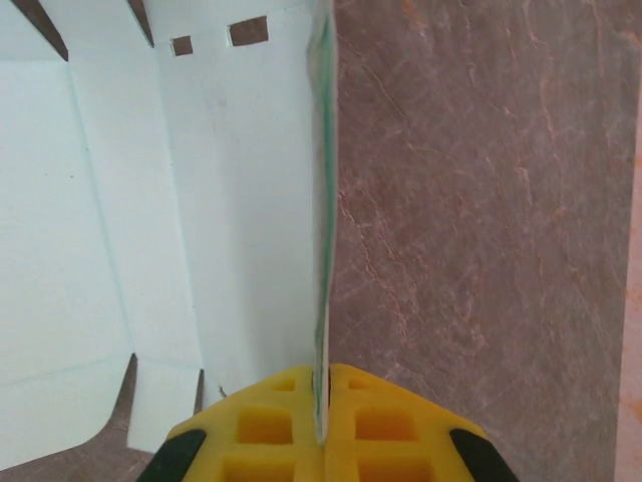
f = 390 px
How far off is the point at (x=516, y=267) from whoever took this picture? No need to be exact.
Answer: 33 centimeters
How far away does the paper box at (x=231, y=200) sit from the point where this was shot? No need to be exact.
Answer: 18 centimeters
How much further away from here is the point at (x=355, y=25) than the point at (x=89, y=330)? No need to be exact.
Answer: 4 centimeters
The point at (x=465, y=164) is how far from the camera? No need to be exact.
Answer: 28 centimeters
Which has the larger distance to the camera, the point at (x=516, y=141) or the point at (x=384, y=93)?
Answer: the point at (x=516, y=141)
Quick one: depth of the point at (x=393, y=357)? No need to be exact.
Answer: 29 centimeters
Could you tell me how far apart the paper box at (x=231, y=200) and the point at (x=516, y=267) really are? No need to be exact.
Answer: 26 centimeters
